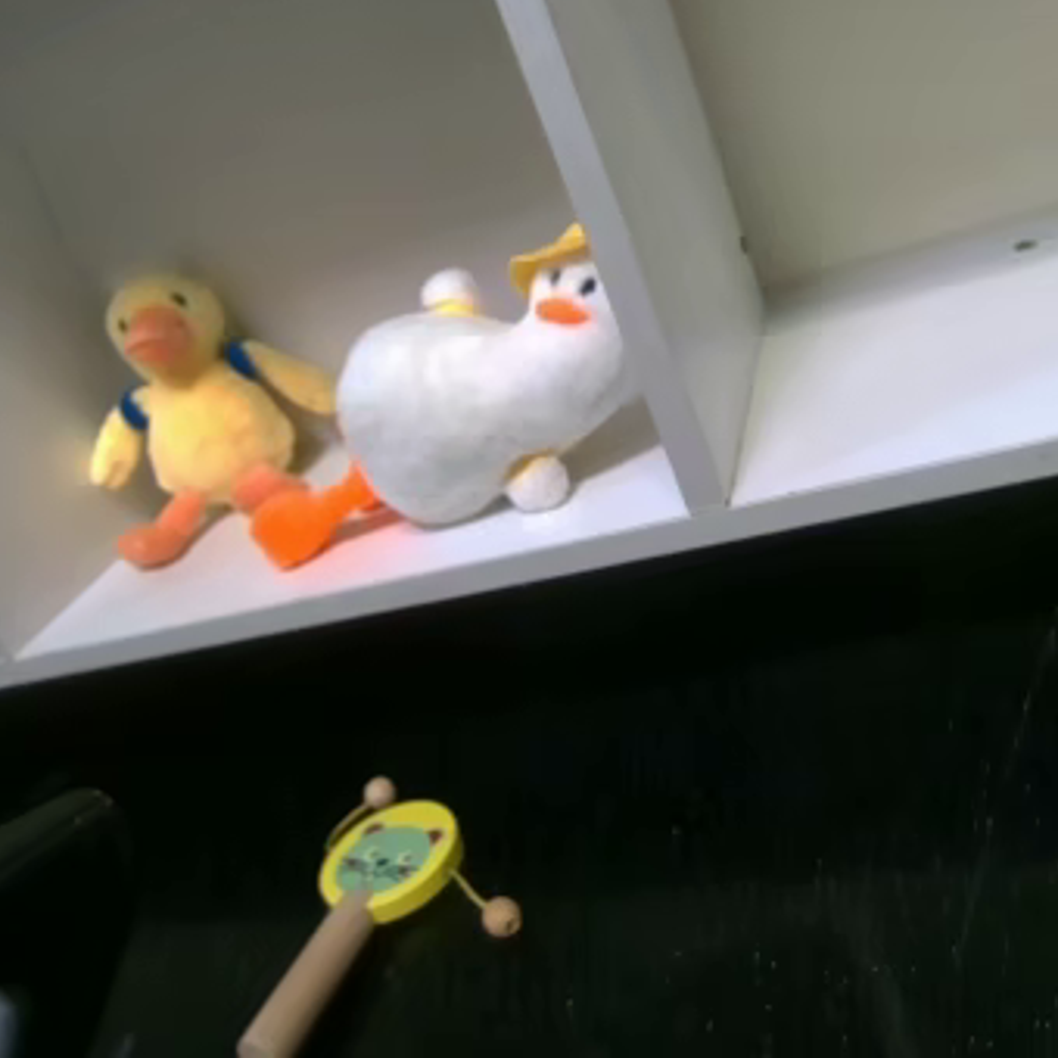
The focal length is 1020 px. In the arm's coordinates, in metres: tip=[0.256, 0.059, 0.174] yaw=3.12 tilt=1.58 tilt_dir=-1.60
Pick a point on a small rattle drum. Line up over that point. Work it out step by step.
Small rattle drum: pixel (396, 841)
Going straight down, the gripper lands: below the picture
Offset right in the picture ≈ -0.148 m
Offset up in the picture ≈ 0.191 m
Picture right, in the arm's axes = (cos(yaw), sin(yaw)) = (cos(3.12), sin(3.12)) = (-1.000, 0.022)
Picture up, in the arm's axes = (-sin(yaw), cos(yaw)) = (-0.022, -1.000)
Move = offset right × picture right + offset up × picture up = -0.148 × (-1.000, 0.022) + 0.191 × (-0.022, -1.000) = (0.144, -0.194) m
New position = tip + move = (0.256, 0.059) + (0.144, -0.194) = (0.400, -0.135) m
Distance to move = √(0.144² + (-0.194)²) = 0.242 m
Lined up before the move (within 0.02 m)? 0.242 ≥ 0.02, so no
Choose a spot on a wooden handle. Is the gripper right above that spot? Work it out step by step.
Wooden handle: pixel (294, 1006)
Going straight down, the gripper lands: below the picture
Offset right in the picture ≈ -0.166 m
Offset up in the picture ≈ 0.125 m
Picture right, in the arm's axes = (cos(yaw), sin(yaw)) = (cos(3.12), sin(3.12)) = (-1.000, 0.022)
Picture up, in the arm's axes = (-sin(yaw), cos(yaw)) = (-0.022, -1.000)
Move = offset right × picture right + offset up × picture up = -0.166 × (-1.000, 0.022) + 0.125 × (-0.022, -1.000) = (0.163, -0.129) m
New position = tip + move = (0.256, 0.059) + (0.163, -0.129) = (0.419, -0.070) m
Distance to move = √(0.163² + (-0.129)²) = 0.208 m
Lined up (within 0.02 m)? 0.208 ≥ 0.02, so no
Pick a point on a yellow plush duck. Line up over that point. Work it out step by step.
Yellow plush duck: pixel (210, 421)
Going straight down, the gripper lands: below the picture
Offset right in the picture ≈ -0.215 m
Offset up in the picture ≈ 0.348 m
Picture right, in the arm's axes = (cos(yaw), sin(yaw)) = (cos(3.12), sin(3.12)) = (-1.000, 0.022)
Picture up, in the arm's axes = (-sin(yaw), cos(yaw)) = (-0.022, -1.000)
Move = offset right × picture right + offset up × picture up = -0.215 × (-1.000, 0.022) + 0.348 × (-0.022, -1.000) = (0.207, -0.353) m
New position = tip + move = (0.256, 0.059) + (0.207, -0.353) = (0.463, -0.294) m
Distance to move = √(0.207² + (-0.353)²) = 0.409 m
Lined up before the move (within 0.02 m)? 0.409 ≥ 0.02, so no
